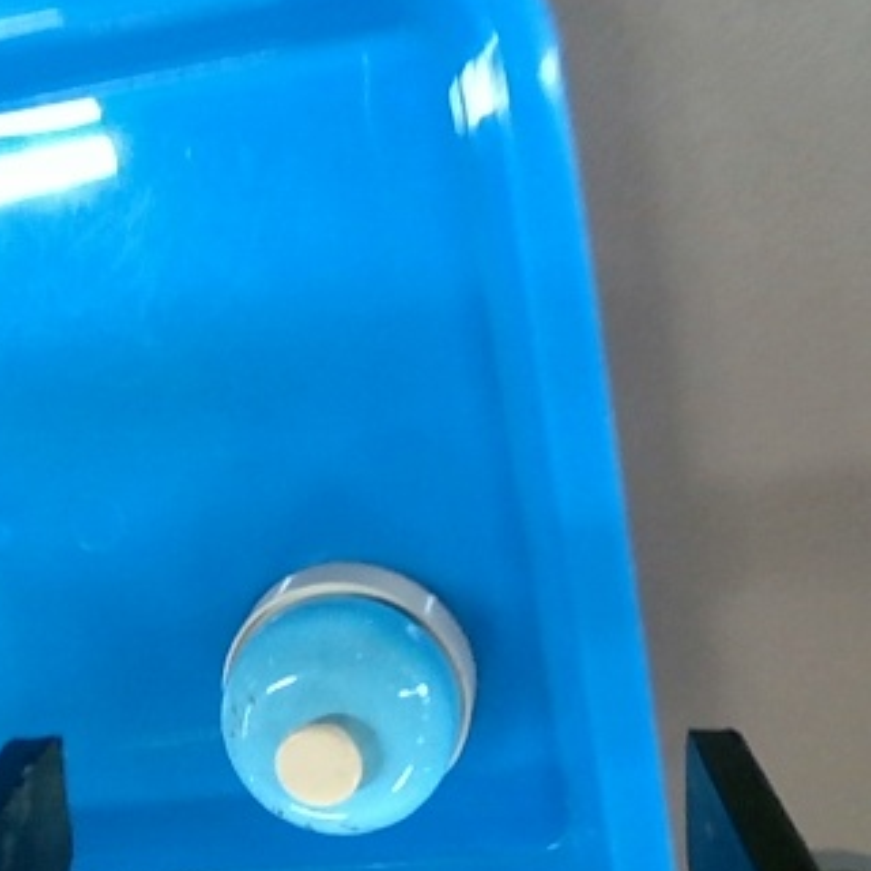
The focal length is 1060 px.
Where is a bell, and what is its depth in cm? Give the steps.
Position in the image: (357, 665)
Edge pixels: (348, 564), (348, 834)
Size in pixels = 834 - 564 = 270 px
Real size ≈ 6.2 cm
Distance from the camera = focal length × real size / size in pixels = 1060 × 6.2 / 270 = 24.3 cm
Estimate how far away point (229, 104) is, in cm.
25.2
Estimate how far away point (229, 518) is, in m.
0.27
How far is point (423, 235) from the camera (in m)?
0.25
